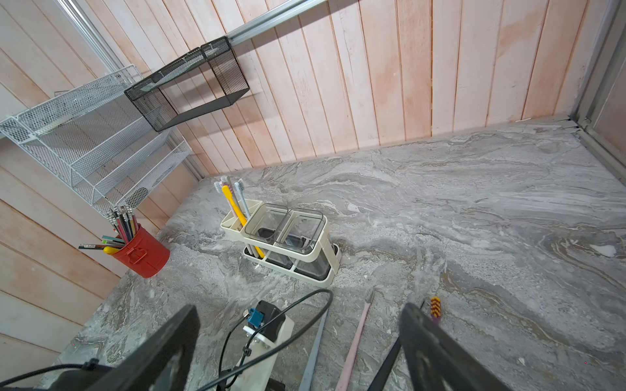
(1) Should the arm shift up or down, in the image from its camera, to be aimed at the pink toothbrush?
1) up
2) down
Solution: 2) down
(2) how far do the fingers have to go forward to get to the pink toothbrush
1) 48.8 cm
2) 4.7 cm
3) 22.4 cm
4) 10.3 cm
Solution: 4) 10.3 cm
